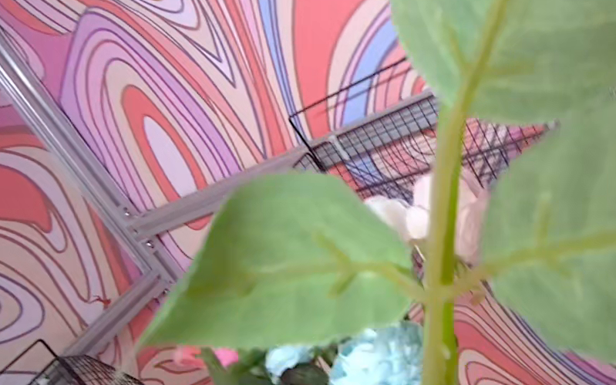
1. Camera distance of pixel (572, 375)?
Pixel (572, 375) sits about 66.0 centimeters away.
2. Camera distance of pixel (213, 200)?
Pixel (213, 200) sits about 81.2 centimeters away.
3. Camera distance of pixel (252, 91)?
Pixel (252, 91) sits about 70.6 centimeters away.
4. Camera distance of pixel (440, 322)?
Pixel (440, 322) sits about 8.5 centimeters away.
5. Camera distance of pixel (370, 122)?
Pixel (370, 122) sits about 58.3 centimeters away.
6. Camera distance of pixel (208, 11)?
Pixel (208, 11) sits about 68.0 centimeters away.
